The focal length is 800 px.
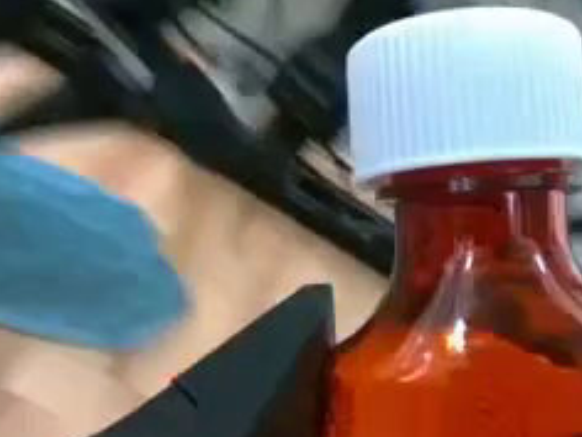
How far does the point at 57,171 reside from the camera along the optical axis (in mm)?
555

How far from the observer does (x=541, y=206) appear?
0.09 m

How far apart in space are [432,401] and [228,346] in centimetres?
2.2

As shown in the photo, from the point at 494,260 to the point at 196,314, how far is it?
1.853 ft

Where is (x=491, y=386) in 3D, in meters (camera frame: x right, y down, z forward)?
(0.021, 0.017, 0.081)

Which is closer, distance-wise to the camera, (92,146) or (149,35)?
(149,35)

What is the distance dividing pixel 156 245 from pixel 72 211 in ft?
0.22

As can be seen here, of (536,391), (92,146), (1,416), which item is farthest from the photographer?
(92,146)

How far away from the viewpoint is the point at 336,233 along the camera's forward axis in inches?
31.88

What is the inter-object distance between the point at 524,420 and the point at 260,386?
0.089 feet

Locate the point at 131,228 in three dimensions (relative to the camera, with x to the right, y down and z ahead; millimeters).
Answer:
(-105, 6, 570)

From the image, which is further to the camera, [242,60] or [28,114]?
[242,60]

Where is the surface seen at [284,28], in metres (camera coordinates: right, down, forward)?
(-0.003, -0.170, 0.718)

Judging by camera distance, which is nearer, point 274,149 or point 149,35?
point 149,35

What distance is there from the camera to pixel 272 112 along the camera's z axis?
0.77 metres

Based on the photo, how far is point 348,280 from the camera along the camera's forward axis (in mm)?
780

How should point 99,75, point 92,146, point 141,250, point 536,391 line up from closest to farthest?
point 536,391 → point 99,75 → point 141,250 → point 92,146

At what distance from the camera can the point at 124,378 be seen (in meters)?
0.56

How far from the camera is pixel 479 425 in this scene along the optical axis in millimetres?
80

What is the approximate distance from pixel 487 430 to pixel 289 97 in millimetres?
670

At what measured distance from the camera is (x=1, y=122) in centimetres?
38.9

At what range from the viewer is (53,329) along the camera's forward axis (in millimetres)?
553

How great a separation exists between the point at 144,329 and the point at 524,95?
1.718ft
